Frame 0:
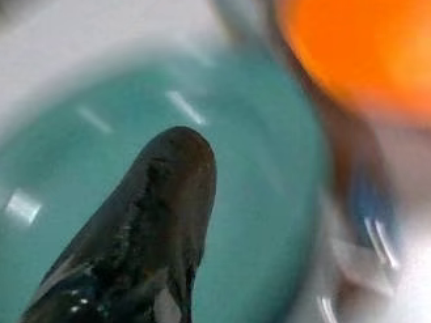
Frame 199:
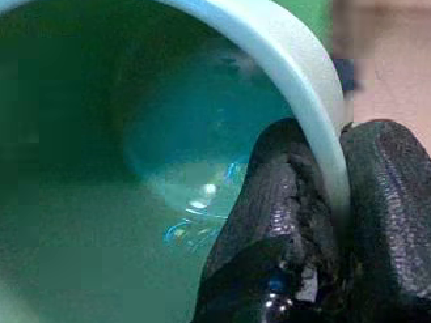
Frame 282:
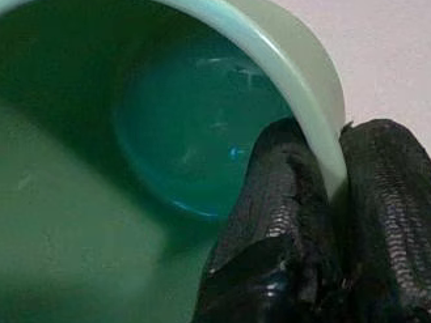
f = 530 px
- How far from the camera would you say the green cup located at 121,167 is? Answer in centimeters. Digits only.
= 16.2
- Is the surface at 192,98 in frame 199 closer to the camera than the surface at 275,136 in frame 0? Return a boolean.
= true
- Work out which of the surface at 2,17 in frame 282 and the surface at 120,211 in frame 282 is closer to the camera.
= surface at 2,17 in frame 282
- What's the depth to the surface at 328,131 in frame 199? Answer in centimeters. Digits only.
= 7.3
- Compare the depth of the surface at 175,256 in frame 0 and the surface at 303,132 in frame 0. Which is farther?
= surface at 303,132 in frame 0
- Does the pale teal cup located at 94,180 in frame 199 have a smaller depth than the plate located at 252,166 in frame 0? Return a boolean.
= true
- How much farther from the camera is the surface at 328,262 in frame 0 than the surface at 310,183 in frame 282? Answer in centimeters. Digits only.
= 19.7
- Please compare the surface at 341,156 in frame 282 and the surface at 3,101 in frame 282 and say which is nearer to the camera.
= surface at 341,156 in frame 282
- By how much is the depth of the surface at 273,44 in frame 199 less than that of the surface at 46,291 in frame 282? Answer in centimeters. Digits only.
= 5.1
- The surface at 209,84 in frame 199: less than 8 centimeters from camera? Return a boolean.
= false
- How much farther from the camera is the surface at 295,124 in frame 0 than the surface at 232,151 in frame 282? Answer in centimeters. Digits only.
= 12.8
